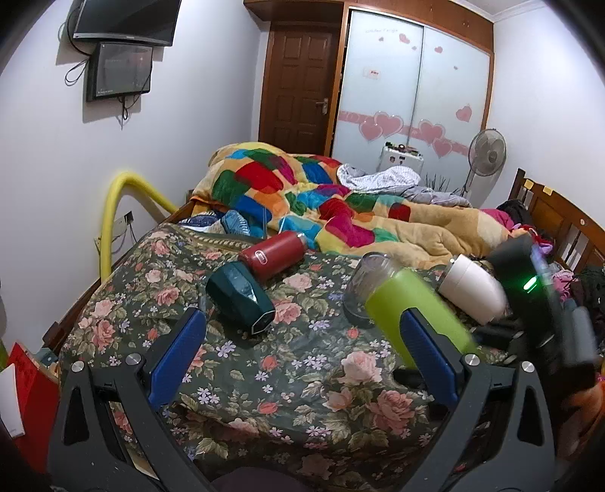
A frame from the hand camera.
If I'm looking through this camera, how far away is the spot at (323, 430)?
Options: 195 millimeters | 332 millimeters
195 millimeters
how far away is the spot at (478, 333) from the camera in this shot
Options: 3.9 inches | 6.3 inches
6.3 inches
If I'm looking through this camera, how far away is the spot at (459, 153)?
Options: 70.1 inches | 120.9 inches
70.1 inches
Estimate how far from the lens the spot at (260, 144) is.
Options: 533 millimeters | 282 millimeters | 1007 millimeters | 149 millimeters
1007 millimeters
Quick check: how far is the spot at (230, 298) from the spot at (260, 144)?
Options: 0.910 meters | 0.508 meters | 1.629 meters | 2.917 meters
0.910 meters
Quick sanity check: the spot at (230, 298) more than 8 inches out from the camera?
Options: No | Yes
Yes
